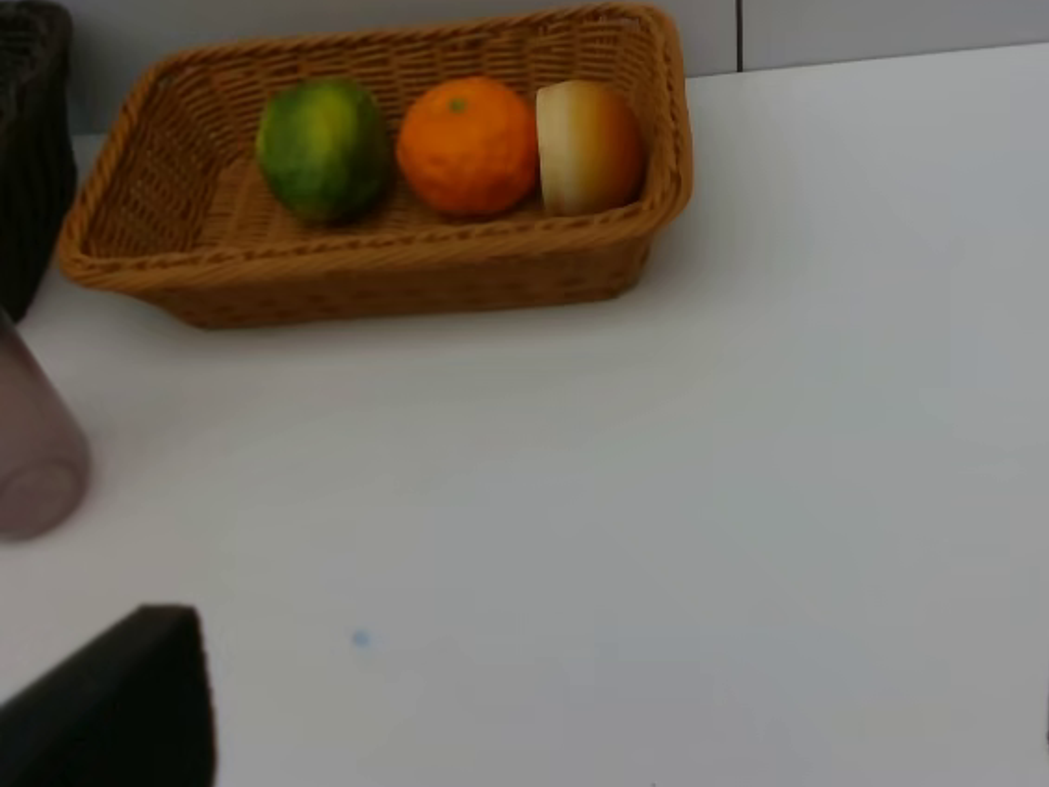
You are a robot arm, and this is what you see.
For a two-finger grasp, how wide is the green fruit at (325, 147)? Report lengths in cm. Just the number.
5.9
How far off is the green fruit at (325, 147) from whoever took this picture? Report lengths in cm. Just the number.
49.6
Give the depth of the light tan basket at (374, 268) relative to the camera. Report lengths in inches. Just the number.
17.4
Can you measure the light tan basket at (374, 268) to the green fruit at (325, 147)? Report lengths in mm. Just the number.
86
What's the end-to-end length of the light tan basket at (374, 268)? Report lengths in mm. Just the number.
260
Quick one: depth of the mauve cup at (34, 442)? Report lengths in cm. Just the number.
41.3
